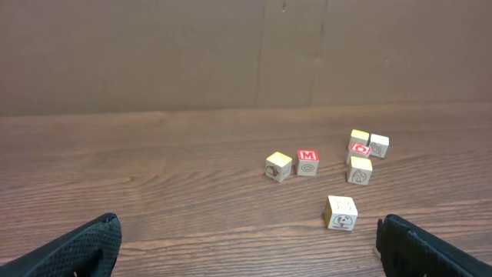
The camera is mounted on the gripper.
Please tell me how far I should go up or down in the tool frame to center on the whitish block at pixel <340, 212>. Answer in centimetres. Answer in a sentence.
You'd move 13.6 cm down.
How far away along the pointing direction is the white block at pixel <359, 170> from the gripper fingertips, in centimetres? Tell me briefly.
24.6 cm more.
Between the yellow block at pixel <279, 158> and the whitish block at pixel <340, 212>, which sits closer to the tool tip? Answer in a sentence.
The closer one is the whitish block.
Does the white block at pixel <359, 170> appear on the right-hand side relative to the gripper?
yes
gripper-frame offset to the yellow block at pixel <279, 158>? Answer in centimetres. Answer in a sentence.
It's 5.0 cm right, 12.4 cm down and 26.0 cm forward.
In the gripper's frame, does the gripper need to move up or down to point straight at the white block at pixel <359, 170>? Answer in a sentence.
In the end effector's frame, the vertical direction toward the white block at pixel <359, 170> is down.
